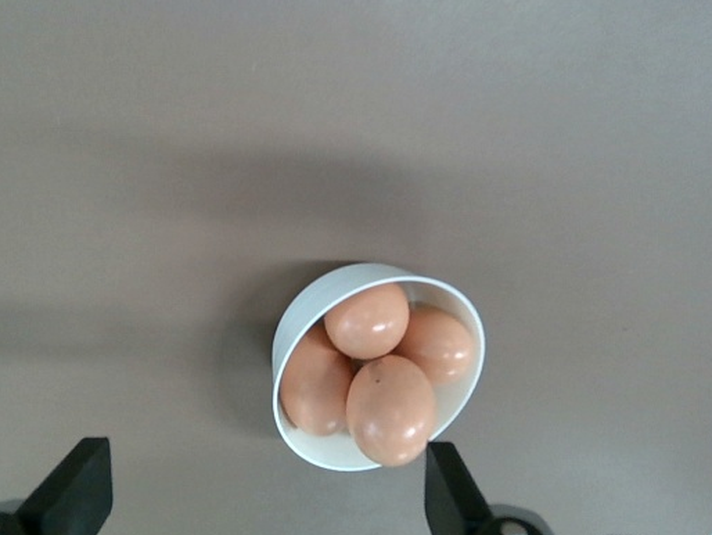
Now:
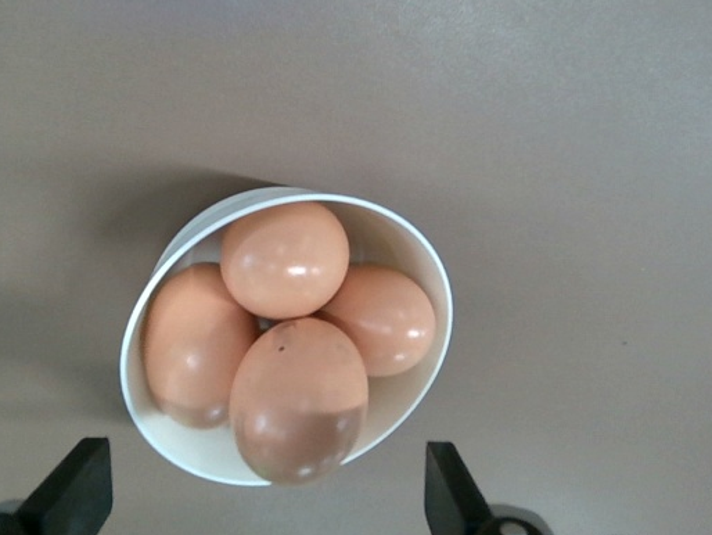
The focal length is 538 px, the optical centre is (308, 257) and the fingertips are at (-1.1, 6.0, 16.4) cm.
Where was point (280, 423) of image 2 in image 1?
[384, 428]
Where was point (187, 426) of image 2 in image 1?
[313, 435]
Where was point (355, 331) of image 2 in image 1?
[419, 360]
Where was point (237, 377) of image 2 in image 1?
[349, 401]
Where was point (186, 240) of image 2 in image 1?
[306, 320]
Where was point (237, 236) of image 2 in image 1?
[337, 310]
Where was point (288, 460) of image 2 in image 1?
[392, 450]
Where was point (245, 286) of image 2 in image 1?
[346, 341]
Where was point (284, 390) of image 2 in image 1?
[384, 406]
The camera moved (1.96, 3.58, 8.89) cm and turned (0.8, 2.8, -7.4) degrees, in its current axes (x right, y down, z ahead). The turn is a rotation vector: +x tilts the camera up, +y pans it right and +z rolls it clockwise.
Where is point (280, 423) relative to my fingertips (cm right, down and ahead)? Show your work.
In image 1: (384, 428)
Lens distortion: small
With the camera's turn undone = (384, 428) rotated by (-0.8, -2.8, 7.4) degrees = (335, 442)
Shift in x = 335 − 280 = 55 px
Pixels from centre = 335 − 308 = 27 px
Depth = (focal length × move right − pixels from centre × move ahead) / shift = (538 × 1.96 − 27 × 8.89) / 55 = (1054.48 − 240.03) / 55 = 814.45 / 55 = 14.8 cm
Right of the camera = (x − centre x) × depth / focal length = (280 − 308) × 14.8 / 538 = -0.8 cm
Down from the camera = (y − centre y) × depth / focal length = (423 − 257) × 14.8 / 538 = 4.6 cm
Offset = (right, down, depth) − fingertips = (-0.8, 4.6, 14.8) − (-1.1, 6.0, 16.4) = (0.3, -1.4, -1.6) cm
Would the fingertips close on that exact spot? maybe
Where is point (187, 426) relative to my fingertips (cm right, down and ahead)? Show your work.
In image 1: (313, 435)
Lens distortion: small
With the camera's turn undone = (313, 435) rotated by (-0.8, -2.8, 7.4) degrees = (263, 441)
Shift in x = 263 − 187 = 76 px
Pixels from centre = 263 − 308 = -45 px
Depth = (focal length × move right − pixels from centre × move ahead) / shift = (538 × 1.96 − (-45) × 8.89) / 76 = (1054.48 − (-400.05)) / 76 = 1454.53 / 76 = 19.1 cm
Right of the camera = (x − centre x) × depth / focal length = (187 − 308) × 19.1 / 538 = -4.3 cm
Down from the camera = (y − centre y) × depth / focal length = (426 − 257) × 19.1 / 538 = 6.0 cm
Offset = (right, down, depth) − fingertips = (-4.3, 6.0, 19.1) − (-1.1, 6.0, 16.4) = (-3.2, 0.0, 2.7) cm
Would the fingertips close on that exact spot? no
